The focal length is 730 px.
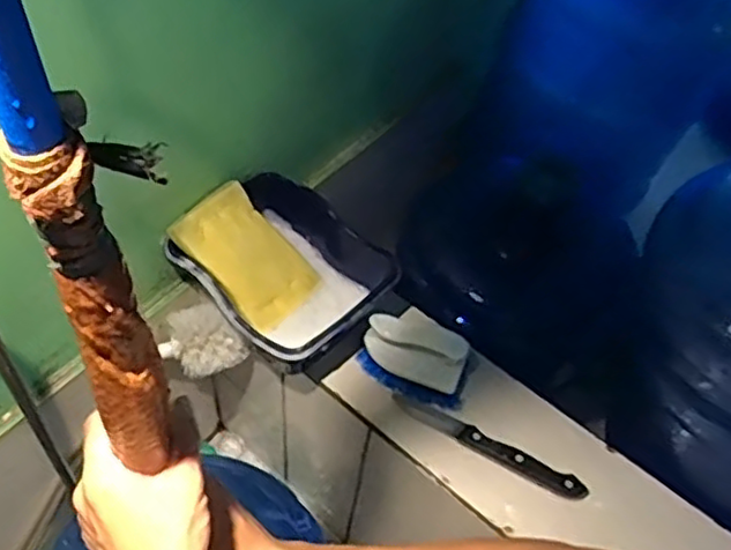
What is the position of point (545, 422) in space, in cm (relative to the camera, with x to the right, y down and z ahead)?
(16.1, 13.7, 72.9)

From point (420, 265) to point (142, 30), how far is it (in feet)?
1.31

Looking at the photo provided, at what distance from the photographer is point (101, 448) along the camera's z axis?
42.2cm

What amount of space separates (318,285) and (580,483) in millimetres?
307

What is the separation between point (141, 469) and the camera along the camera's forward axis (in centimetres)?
42.4

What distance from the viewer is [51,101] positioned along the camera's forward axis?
0.752ft

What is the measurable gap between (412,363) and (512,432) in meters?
0.11

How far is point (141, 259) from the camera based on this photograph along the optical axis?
0.76 m

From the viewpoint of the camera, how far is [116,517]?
41.4 centimetres

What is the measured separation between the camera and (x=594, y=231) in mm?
963

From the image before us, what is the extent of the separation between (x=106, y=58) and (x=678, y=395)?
0.53m

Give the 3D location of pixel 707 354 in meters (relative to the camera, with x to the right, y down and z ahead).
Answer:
(0.245, 0.058, 0.596)

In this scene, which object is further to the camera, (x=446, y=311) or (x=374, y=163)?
(x=374, y=163)

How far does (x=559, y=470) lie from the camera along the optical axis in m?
0.70

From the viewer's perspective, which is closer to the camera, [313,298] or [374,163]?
[313,298]

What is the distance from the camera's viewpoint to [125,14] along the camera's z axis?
0.53 metres

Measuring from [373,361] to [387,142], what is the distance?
0.38 metres

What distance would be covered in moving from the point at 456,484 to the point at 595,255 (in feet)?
1.37

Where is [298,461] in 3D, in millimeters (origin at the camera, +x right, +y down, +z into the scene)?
(-102, 263, 1041)

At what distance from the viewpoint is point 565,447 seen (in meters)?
0.71

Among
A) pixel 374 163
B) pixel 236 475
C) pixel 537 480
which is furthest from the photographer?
pixel 374 163

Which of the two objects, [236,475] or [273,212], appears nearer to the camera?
[236,475]

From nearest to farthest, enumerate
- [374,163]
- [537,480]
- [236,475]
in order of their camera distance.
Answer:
[236,475] < [537,480] < [374,163]
